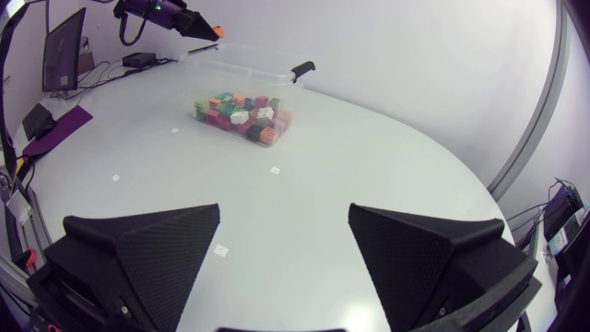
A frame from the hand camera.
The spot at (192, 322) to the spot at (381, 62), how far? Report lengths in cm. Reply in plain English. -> About 81.9 cm.
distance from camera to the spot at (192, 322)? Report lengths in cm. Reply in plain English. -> The spot at (192, 322) sits about 18.3 cm away.
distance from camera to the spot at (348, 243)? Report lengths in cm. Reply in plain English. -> The depth is 31.0 cm.
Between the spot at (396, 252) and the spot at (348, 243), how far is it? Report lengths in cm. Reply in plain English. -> Roughly 27.9 cm.
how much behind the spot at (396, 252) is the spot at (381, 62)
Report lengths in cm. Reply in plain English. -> Looks like 55.8 cm.
